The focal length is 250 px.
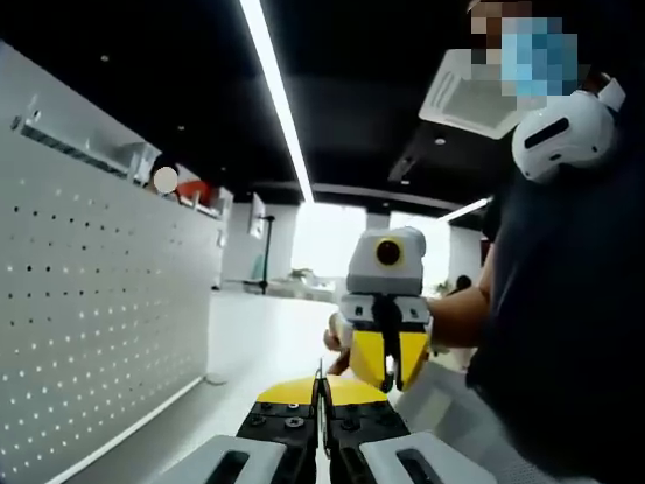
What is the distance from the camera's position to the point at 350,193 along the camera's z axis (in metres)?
5.40

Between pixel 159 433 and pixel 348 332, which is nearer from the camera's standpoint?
pixel 348 332

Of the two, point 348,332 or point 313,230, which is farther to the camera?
point 313,230

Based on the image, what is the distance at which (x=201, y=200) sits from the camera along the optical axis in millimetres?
4309

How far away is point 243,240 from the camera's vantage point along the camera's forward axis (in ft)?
16.97

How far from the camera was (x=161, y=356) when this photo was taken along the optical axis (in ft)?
1.06

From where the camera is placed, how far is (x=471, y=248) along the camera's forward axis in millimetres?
5469

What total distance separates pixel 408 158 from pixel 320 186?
2.24 meters

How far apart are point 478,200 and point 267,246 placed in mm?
4587

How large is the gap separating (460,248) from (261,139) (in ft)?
16.61

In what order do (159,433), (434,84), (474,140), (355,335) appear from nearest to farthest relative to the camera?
(355,335) → (159,433) → (434,84) → (474,140)

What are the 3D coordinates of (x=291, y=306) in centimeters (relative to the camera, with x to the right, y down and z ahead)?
(-22.2, 45.1, 170.1)

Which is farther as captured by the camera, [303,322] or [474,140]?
[474,140]

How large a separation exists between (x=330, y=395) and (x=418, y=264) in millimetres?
175

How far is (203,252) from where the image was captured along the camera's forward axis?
0.47m

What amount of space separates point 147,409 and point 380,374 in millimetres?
400

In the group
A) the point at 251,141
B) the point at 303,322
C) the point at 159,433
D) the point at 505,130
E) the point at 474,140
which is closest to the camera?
the point at 159,433

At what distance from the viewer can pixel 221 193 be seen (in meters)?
4.98

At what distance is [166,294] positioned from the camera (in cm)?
35.0

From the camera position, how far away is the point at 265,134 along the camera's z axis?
10.858 feet

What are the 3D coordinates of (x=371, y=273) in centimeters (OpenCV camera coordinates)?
(4.6, 2.9, 23.1)

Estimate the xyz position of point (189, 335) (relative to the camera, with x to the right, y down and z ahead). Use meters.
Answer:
(-0.270, 0.185, 0.425)

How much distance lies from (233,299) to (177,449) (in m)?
1.47
